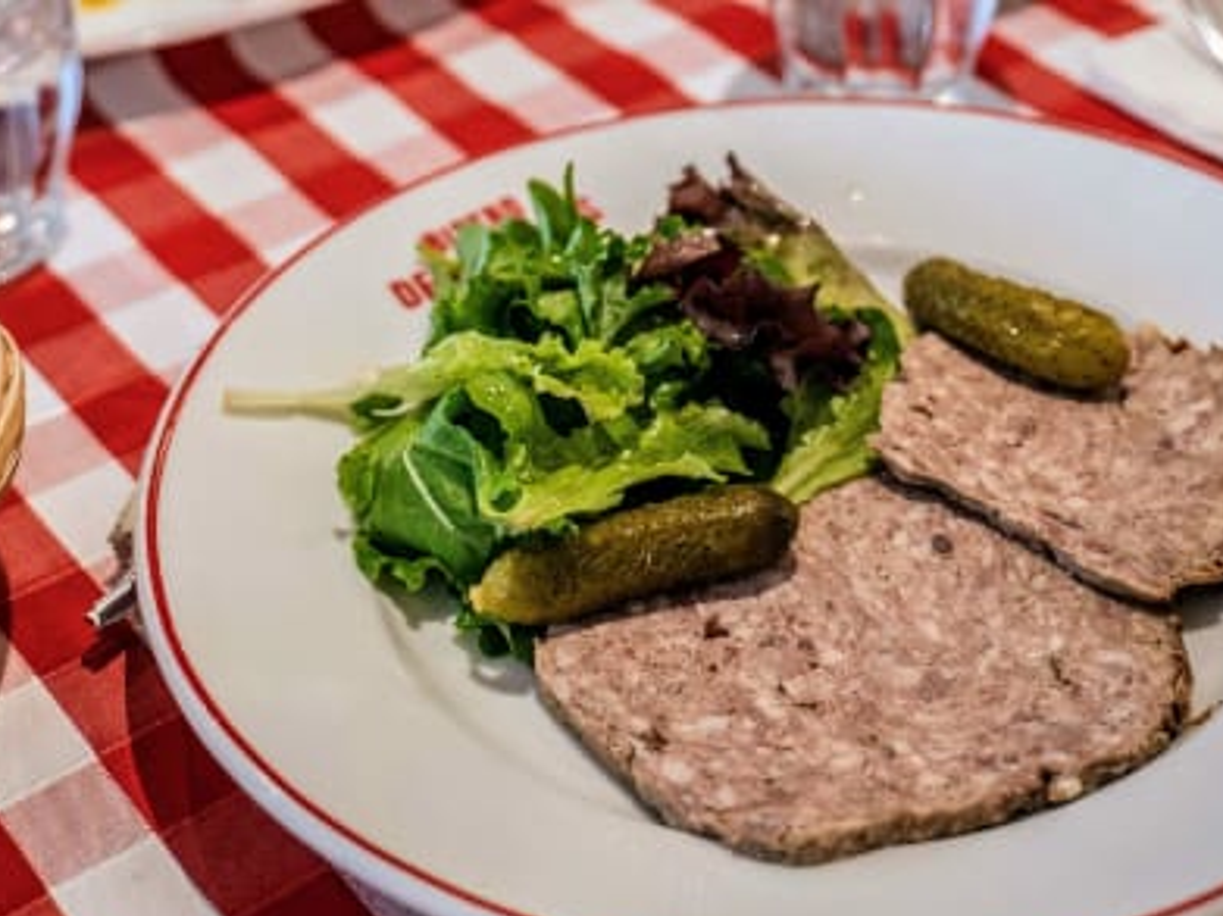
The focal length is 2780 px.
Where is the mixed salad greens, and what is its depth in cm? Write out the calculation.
Position in the image: (605, 382)
Endpoints: (342, 476), (874, 289)
Size in the image = √((874 - 342)² + (476 - 289)²) = 564 px
Physical size ≈ 10.5 cm
Distance from the camera = focal length · physical size / size in the image = 2780 · 10.5 / 564 = 51.8 cm
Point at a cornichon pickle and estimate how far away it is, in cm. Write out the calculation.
Position in the image: (639, 554)
Endpoints: (470, 601), (796, 511)
Size in the image = √((796 - 470)² + (601 - 511)²) = 338 px
Physical size ≈ 5.8 cm
Distance from the camera = focal length · physical size / size in the image = 2780 · 5.8 / 338 = 47.7 cm
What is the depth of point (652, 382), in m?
0.517
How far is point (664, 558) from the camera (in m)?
0.476
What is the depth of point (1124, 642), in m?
0.465
